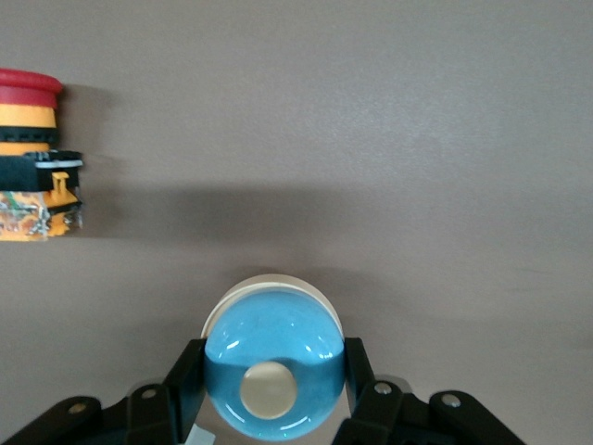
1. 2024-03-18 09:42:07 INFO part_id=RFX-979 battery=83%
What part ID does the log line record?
The part ID in the log line is RFX-979.
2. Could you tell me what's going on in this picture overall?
A shiny blue dome with a cream-coloured round top and a cream base sits on a plain grey surface, between two black gripper fingers. At the left edge, part of a red, yellow and black object is in view. Soft shadows fall across the surface.
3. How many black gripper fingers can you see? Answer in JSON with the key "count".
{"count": 2}
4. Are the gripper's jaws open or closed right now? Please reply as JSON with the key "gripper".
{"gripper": "open"}
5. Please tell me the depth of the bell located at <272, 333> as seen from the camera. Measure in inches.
5.2 in.
